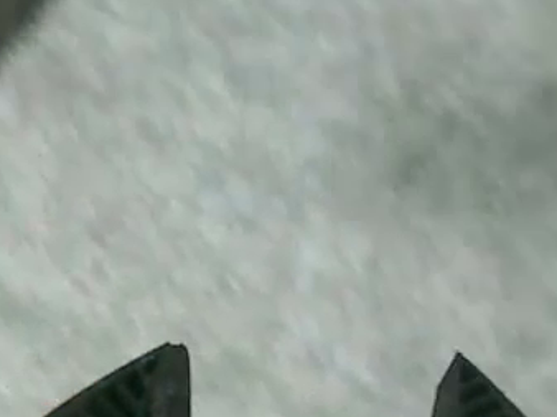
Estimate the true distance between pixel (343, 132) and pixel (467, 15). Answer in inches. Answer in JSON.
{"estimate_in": 1.5}

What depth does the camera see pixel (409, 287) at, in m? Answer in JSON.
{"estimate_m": 0.204}

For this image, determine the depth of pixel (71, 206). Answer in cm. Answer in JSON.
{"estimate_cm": 19.3}

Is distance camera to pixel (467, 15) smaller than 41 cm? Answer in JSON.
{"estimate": true}

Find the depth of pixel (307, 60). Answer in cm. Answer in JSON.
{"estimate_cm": 18.4}

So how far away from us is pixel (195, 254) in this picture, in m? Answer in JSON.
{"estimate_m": 0.198}

